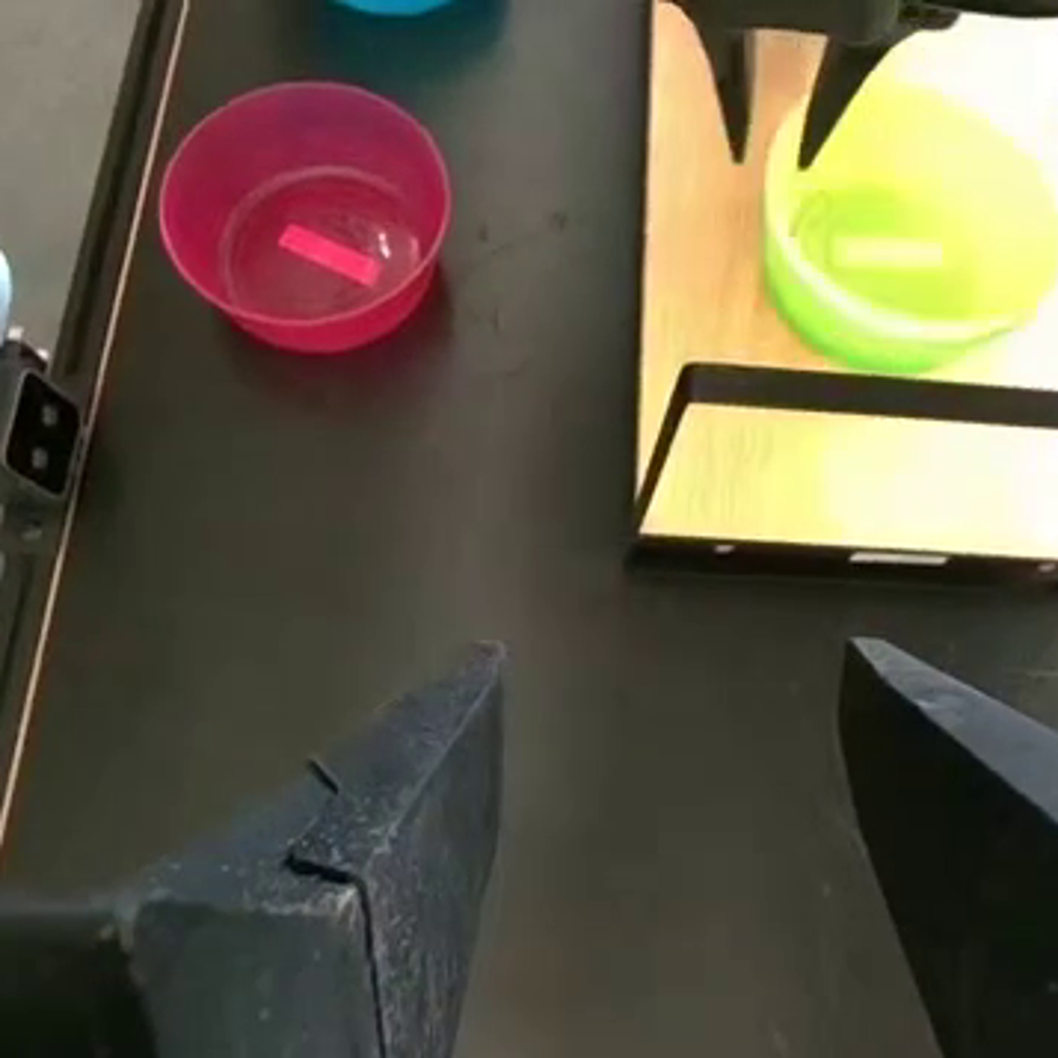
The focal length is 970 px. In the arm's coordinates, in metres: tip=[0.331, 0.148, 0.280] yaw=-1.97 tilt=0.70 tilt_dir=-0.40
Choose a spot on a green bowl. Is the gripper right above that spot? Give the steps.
Green bowl: at (917, 226)
Going straight down, the gripper lands at: (633, 826)
Offset right in the image ≈ 0.119 m
Offset up in the image ≈ 0.240 m
Image right, in the arm's axes = (cos(yaw), sin(yaw)) = (cos(-1.97), sin(-1.97)) = (-0.389, -0.921)
Image up, in the arm's axes = (-sin(yaw), cos(yaw)) = (0.921, -0.389)
Move = offset right * image right + offset up * image up = 0.119 * (-0.389, -0.921) + 0.240 * (0.921, -0.389) = (0.175, -0.203) m
Target = tip + move = (0.331, 0.148) + (0.175, -0.203) = (0.506, -0.055) m
Length of the move = sqrt(0.175^2 + (-0.203)^2) = 0.268 m
Lined up (within 0.02 m)? 0.268 >= 0.02, so no
